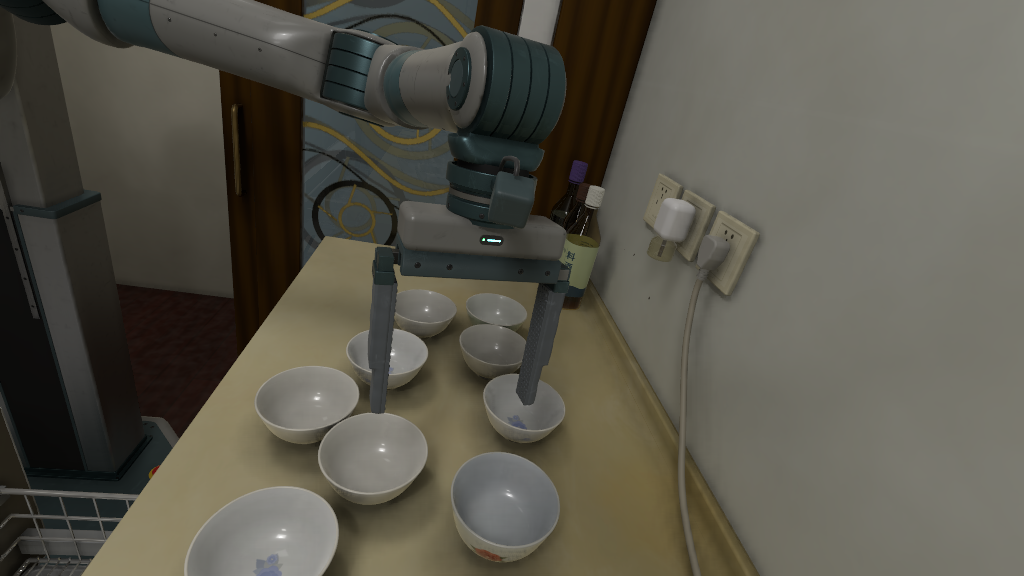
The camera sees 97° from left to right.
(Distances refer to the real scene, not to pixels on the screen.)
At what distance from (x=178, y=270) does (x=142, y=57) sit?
0.93 m

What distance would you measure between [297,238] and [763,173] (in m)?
0.98

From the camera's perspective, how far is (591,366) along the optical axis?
31.99 inches

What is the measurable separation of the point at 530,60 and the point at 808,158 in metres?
0.35

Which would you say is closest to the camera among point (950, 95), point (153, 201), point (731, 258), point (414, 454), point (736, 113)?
point (950, 95)

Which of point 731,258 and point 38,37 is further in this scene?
point 38,37

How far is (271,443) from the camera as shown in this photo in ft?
1.74

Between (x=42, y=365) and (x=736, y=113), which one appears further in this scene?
(x=42, y=365)

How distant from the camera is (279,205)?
1055 mm

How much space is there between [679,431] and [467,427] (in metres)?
0.28

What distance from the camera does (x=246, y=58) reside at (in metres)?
0.55

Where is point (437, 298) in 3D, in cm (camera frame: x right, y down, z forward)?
(-13.3, 1.9, 81.6)

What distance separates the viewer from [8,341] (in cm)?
90.5

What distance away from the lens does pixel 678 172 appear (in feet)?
2.44

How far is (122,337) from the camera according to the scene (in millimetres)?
1040

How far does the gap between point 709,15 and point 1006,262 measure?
1.916ft

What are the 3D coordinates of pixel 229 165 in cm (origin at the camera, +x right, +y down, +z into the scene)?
(-66.5, -28.8, 107.5)

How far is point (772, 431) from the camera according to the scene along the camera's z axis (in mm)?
479

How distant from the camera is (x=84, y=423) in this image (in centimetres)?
101.4

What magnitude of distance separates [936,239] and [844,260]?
0.254 feet

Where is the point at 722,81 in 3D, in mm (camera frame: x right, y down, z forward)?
(303, -298, 658)

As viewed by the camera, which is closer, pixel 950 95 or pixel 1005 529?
pixel 1005 529

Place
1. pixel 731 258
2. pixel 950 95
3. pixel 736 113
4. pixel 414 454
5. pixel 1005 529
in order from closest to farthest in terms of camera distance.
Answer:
pixel 1005 529 → pixel 950 95 → pixel 414 454 → pixel 731 258 → pixel 736 113
